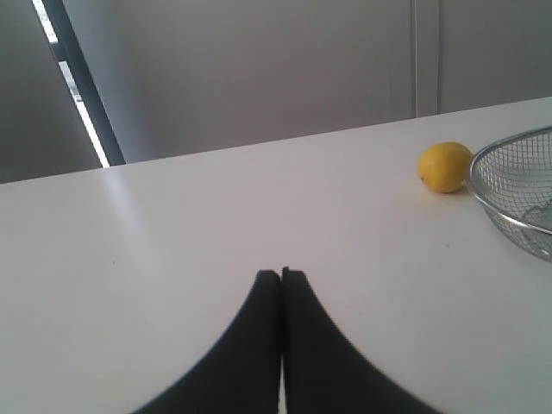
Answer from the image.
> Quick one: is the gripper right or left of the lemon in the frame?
left
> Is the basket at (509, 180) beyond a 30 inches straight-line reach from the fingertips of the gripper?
Nope.
